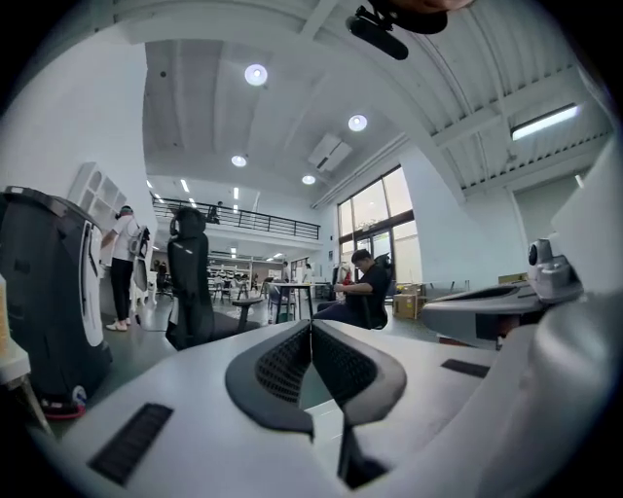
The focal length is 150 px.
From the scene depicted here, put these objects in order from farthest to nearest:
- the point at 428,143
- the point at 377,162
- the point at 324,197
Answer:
the point at 324,197
the point at 377,162
the point at 428,143

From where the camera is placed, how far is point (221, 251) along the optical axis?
6238mm

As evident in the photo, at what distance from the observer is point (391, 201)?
14.709 ft

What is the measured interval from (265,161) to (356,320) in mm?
6727

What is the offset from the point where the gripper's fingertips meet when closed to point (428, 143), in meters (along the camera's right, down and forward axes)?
(1.477, -1.384, 1.199)

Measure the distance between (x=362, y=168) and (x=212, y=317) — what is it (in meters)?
5.937

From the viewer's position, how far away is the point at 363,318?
52.22 inches

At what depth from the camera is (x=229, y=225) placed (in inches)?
213.71

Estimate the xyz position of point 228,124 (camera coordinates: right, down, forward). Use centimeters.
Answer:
(-290.5, -442.3, 389.9)

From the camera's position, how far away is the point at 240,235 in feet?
18.452

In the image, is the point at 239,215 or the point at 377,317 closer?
the point at 377,317

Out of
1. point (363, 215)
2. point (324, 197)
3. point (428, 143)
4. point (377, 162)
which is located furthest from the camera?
point (324, 197)

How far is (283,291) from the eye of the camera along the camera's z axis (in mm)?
2258

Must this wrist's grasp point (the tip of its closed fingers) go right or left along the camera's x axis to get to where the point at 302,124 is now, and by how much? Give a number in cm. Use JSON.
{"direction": "left", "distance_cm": 28.3}

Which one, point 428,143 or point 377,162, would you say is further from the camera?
point 377,162

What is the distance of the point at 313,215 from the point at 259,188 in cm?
308.7

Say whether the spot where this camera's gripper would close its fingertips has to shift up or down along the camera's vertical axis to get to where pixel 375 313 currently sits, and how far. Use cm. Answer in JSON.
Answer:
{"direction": "down", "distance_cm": 59.7}

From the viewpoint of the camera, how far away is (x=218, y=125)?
3.764 m

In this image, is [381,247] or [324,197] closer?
[381,247]

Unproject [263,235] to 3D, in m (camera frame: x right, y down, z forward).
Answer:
(-1.987, -0.571, 6.067)

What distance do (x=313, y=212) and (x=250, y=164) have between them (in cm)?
390.3

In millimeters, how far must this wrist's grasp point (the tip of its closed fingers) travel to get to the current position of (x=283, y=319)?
2163

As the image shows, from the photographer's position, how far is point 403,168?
379.4cm

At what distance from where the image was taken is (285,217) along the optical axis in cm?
699.4

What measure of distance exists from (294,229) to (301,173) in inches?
104.38

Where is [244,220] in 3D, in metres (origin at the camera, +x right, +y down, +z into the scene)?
(-2.800, -1.246, 5.954)

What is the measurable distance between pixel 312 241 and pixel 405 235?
13.915 ft
